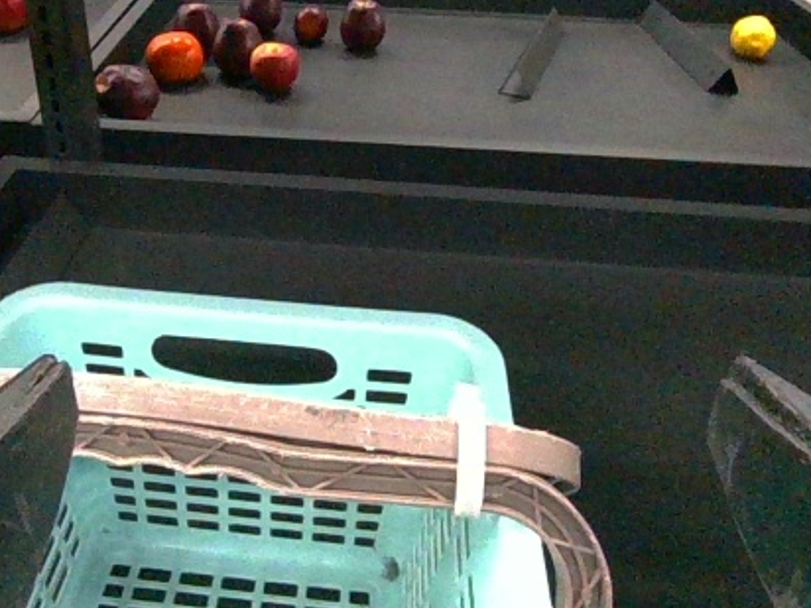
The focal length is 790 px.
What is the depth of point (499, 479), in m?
0.222
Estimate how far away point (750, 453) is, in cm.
9.2
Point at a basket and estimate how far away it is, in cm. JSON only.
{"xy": [207, 577], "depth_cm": 50.7}
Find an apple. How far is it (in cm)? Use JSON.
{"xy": [276, 61], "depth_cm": 114.8}
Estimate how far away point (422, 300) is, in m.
0.755
